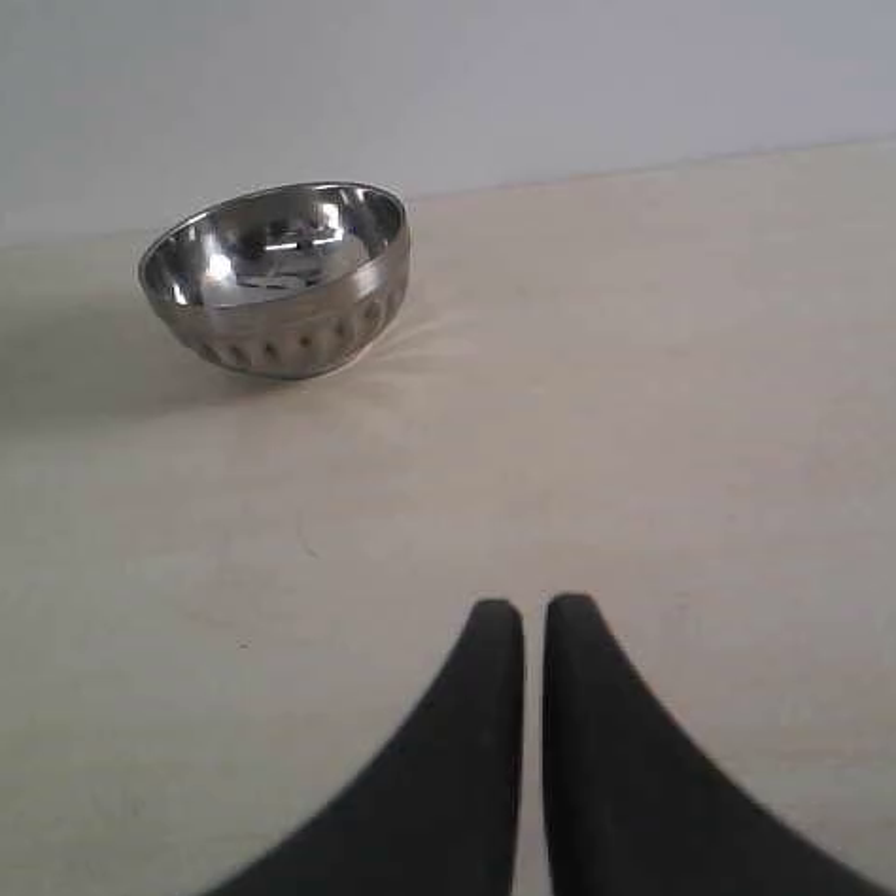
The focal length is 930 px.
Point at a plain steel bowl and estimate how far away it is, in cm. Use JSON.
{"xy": [297, 303], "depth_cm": 42.3}
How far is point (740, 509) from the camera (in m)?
0.376
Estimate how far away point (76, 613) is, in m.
0.375
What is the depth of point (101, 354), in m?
0.543
